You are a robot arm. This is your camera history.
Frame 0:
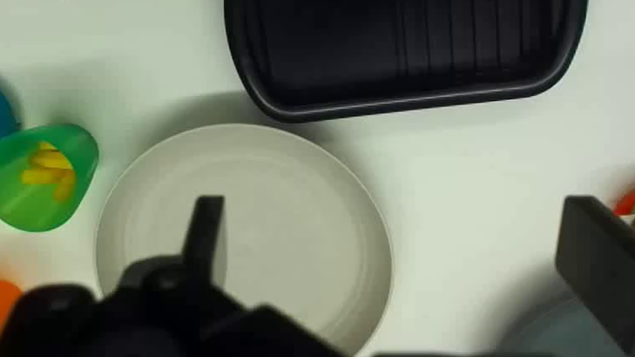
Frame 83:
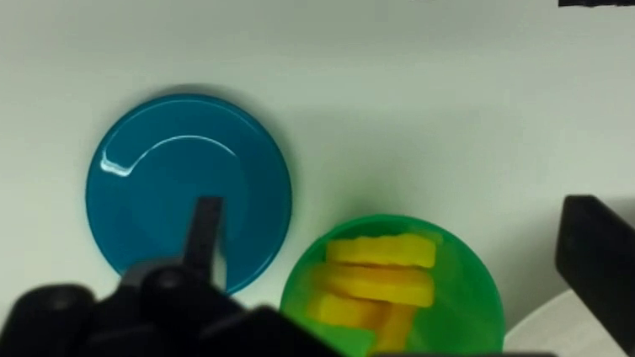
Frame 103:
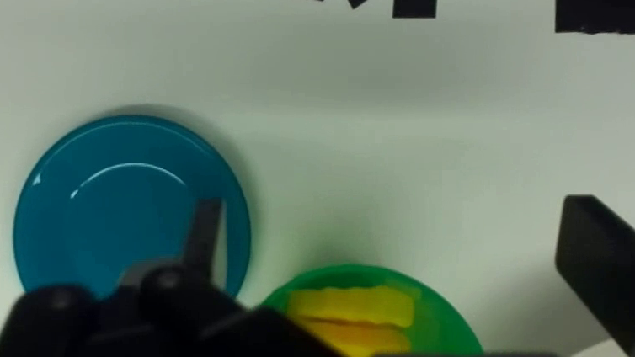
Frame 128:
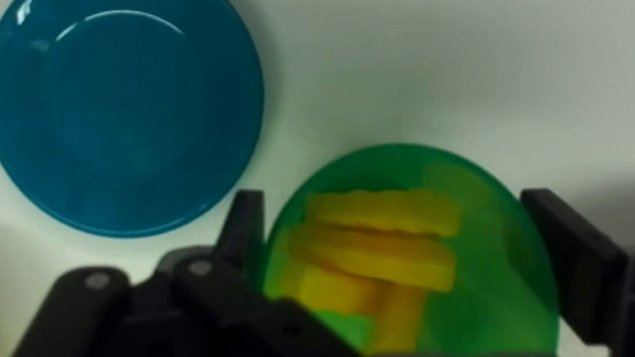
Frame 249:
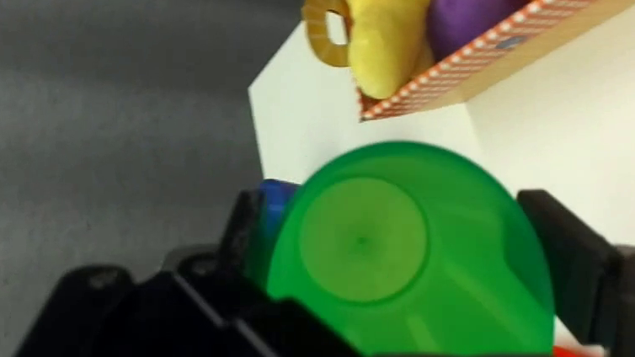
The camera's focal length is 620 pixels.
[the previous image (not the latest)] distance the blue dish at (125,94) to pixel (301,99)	6.2 centimetres
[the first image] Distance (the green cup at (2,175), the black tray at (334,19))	27.7 centimetres
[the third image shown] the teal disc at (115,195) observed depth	25.2 centimetres
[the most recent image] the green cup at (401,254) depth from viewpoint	16.2 centimetres
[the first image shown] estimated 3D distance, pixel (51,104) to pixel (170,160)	11.2 centimetres
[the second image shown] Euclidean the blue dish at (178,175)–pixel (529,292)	17.2 centimetres
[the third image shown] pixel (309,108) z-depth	25.5 centimetres
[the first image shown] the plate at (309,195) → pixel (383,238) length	6.9 centimetres
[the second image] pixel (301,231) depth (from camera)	29.7 centimetres
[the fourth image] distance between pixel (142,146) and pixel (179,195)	2.2 centimetres
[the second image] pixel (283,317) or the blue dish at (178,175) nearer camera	pixel (283,317)
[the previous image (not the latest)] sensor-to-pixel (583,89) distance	21.8 centimetres
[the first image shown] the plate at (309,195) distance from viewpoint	51.5 centimetres
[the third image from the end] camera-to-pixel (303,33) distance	25.4 centimetres
